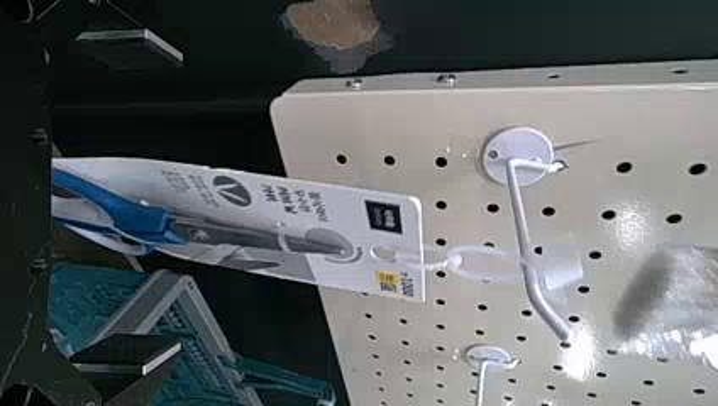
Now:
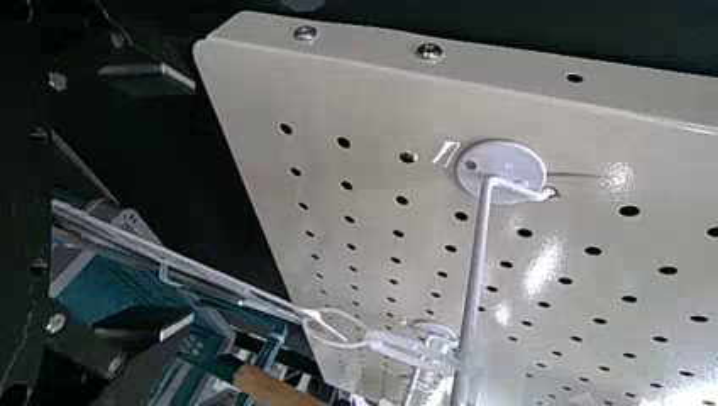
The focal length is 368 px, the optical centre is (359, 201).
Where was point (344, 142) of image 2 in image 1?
[390, 160]
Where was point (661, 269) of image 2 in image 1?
[668, 218]
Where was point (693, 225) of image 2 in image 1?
[677, 168]
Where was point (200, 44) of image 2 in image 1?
[276, 103]
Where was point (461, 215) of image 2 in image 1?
[493, 207]
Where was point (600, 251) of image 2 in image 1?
[614, 213]
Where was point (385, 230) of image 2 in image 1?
[428, 241]
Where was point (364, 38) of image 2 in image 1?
[397, 79]
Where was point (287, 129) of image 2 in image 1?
[342, 159]
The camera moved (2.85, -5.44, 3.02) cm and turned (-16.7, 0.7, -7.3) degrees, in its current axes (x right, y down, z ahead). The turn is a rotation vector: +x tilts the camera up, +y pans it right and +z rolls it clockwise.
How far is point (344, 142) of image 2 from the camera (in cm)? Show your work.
In image 1: (390, 160)
Lens distortion: small
With the camera's turn undone = (390, 160) rotated by (16.7, -0.7, 7.3) degrees = (400, 49)
Parallax in y = 49 - 142 = -93 px
Pixels from centre = 49 - 201 = -152 px
Depth = (focal length · move down - pixels from centre · move ahead) / parallax = (368 · (-5.44) - (-152) · 3.02) / (-93) = (-2001.92 - (-459.04)) / (-93) = -1542.88 / (-93) = 16.6 cm
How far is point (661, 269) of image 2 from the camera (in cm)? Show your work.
In image 1: (668, 218)
Lens distortion: small
With the camera's turn undone = (668, 218) rotated by (16.7, -0.7, 7.3) degrees = (667, 149)
Parallax in y = 149 - 269 = -120 px
Pixels from centre = 149 - 201 = -52 px
Depth = (focal length · move down - pixels from centre · move ahead) / parallax = (368 · (-5.44) - (-52) · 3.02) / (-120) = (-2001.92 - (-157.04)) / (-120) = -1844.88 / (-120) = 15.4 cm
